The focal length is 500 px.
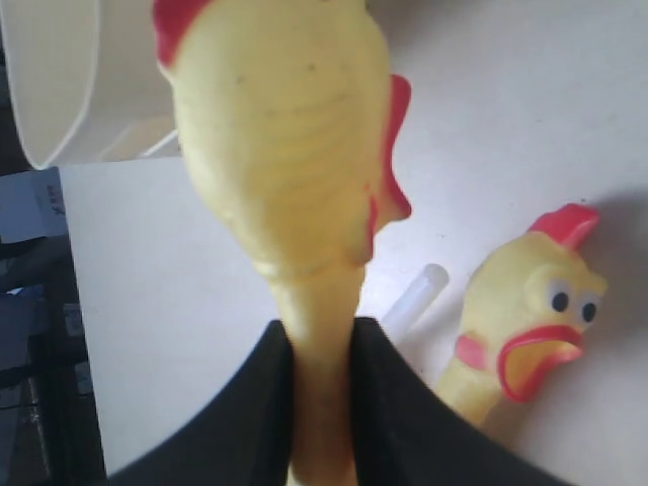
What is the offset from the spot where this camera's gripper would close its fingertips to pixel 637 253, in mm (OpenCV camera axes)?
(115, -20, 64)

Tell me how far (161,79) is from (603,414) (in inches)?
8.66

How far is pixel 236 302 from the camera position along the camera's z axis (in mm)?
420

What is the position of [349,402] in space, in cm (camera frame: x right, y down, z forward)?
(0.6, 3.8, 10.5)

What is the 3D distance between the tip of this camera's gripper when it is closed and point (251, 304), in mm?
289

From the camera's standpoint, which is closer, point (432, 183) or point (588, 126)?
point (588, 126)

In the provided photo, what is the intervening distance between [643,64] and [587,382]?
123mm

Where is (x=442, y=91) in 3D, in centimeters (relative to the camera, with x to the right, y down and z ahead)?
(5.7, -6.3, 24.0)

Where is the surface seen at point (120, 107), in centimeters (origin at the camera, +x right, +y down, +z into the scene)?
(-8.0, -4.5, 19.9)

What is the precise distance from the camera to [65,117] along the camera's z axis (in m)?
0.31

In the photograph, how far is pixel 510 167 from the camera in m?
0.22

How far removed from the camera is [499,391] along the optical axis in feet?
0.61

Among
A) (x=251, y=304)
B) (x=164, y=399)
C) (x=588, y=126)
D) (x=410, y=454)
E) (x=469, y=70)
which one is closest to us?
(x=410, y=454)

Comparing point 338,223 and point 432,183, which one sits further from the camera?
point 432,183

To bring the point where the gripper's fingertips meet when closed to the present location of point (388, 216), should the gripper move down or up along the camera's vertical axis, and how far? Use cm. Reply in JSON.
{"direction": "up", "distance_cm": 3.3}

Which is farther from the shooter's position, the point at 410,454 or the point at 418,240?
the point at 418,240

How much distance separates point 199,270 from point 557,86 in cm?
35.4

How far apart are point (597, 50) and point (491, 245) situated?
90 mm

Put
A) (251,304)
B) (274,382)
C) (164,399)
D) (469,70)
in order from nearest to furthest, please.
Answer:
(274,382)
(469,70)
(251,304)
(164,399)

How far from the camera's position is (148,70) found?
7.51 inches

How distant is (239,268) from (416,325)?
186 mm

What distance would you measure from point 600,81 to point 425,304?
0.13 m

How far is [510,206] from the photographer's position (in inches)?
8.68

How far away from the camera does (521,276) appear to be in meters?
0.18

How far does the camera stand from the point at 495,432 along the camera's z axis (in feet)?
0.79

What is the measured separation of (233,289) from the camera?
16.63 inches

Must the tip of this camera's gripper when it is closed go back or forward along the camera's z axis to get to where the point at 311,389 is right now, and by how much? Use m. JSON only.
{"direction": "back", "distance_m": 0.018}
